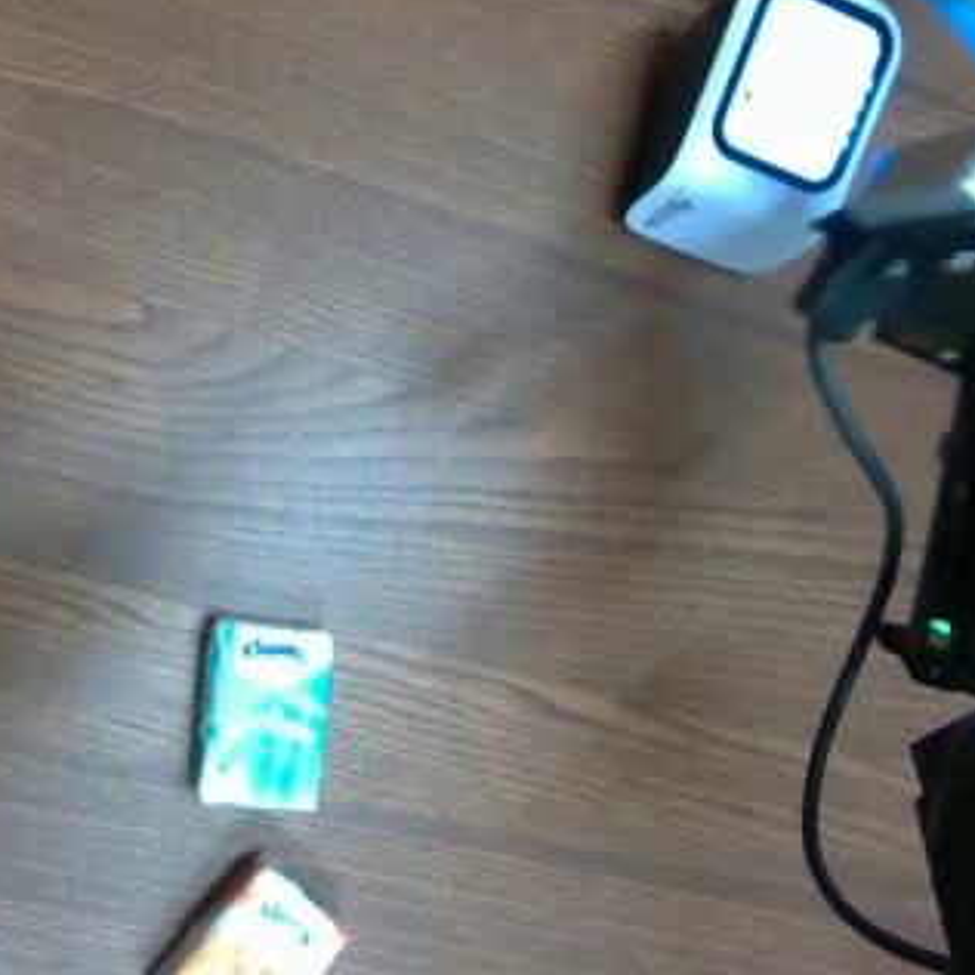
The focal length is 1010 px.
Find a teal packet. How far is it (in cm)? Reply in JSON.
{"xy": [266, 695], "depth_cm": 41.8}
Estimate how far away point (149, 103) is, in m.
0.459
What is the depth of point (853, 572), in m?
0.533
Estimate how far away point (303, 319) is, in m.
0.468
